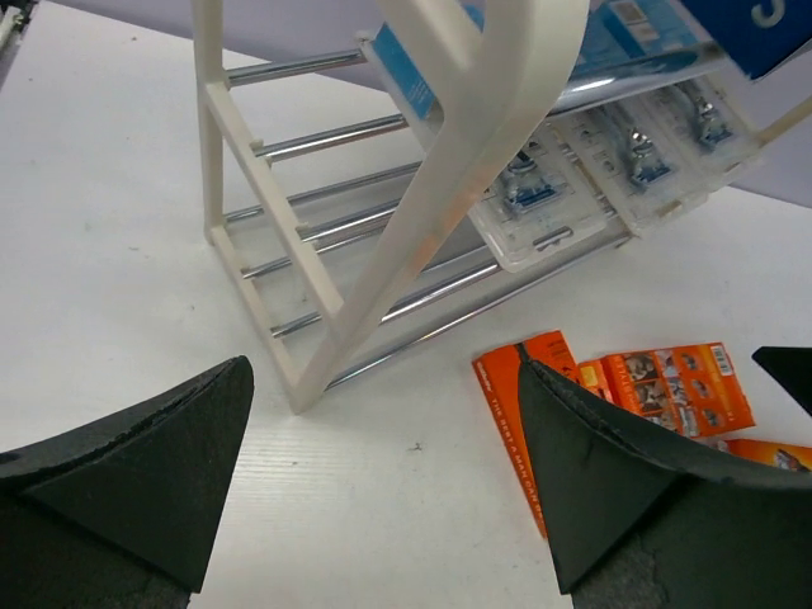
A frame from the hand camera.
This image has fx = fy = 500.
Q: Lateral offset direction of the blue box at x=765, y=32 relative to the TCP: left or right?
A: right
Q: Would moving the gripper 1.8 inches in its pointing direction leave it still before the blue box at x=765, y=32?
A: Yep.
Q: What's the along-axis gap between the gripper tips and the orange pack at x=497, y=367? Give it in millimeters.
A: 179
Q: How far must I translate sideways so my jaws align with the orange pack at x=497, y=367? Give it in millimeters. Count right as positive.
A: +92
